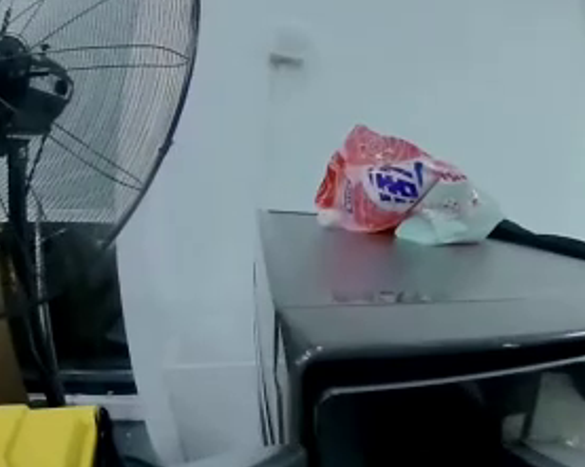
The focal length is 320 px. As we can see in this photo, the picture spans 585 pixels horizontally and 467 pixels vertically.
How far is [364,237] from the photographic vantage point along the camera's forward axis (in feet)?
1.170

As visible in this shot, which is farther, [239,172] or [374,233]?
[239,172]

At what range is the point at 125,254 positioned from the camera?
2.705ft

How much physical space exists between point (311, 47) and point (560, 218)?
1.120 metres

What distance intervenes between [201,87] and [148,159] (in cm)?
20.9

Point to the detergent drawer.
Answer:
(421, 438)

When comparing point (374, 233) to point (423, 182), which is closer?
point (423, 182)

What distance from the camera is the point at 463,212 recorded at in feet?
1.098

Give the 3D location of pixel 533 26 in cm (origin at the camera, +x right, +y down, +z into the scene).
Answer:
(77.6, -79.5, 83.8)

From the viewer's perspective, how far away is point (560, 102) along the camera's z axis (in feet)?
2.955

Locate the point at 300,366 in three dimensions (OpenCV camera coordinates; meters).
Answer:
(0.001, 0.038, 0.089)

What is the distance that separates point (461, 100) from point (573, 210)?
725 millimetres

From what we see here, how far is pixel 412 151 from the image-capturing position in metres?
0.450

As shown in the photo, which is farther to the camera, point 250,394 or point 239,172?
point 239,172

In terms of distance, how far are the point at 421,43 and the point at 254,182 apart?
0.618 m

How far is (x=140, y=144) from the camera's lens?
776mm

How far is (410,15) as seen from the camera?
80.8 cm

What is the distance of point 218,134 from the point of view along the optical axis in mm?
817
